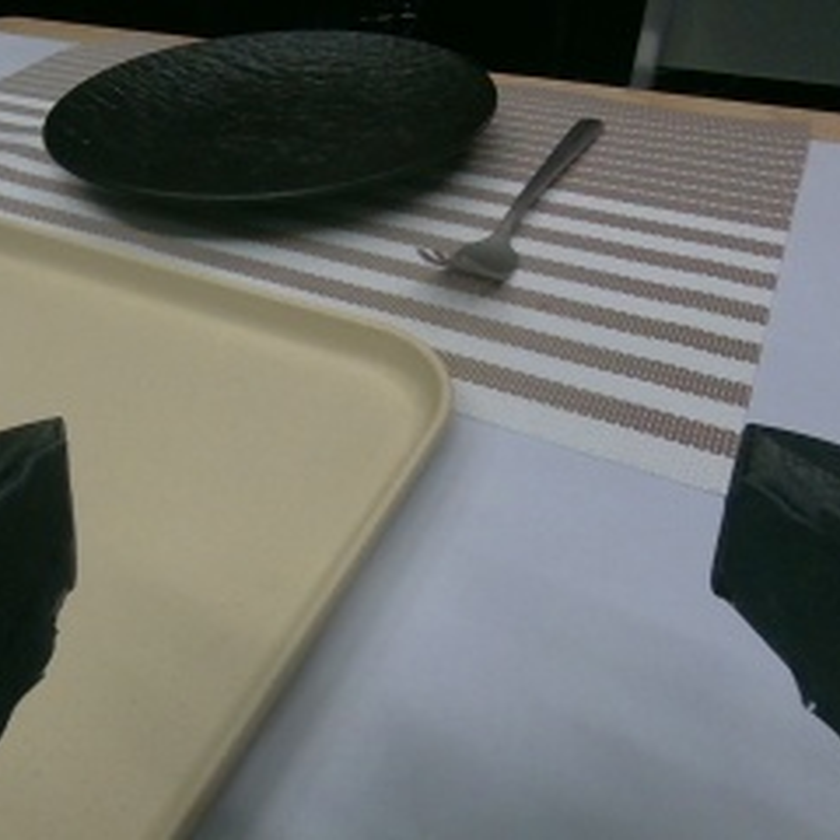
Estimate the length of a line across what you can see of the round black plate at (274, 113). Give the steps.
Real span ≈ 20.4 cm
Opposite edges: (43, 130), (493, 102)
Apparent span = √((493 - 43)² + (130 - 102)²) = 451 px
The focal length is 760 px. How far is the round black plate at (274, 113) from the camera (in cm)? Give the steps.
Distance from the camera = focal length × real span / apparent span = 760 × 20.4 / 451 = 34.4 cm
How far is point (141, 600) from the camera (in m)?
0.176
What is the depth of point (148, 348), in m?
0.248
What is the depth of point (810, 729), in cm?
14.7
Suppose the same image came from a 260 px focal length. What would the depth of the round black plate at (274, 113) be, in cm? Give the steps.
Distance from the camera = focal length × real span / apparent span = 260 × 20.4 / 451 = 11.8 cm
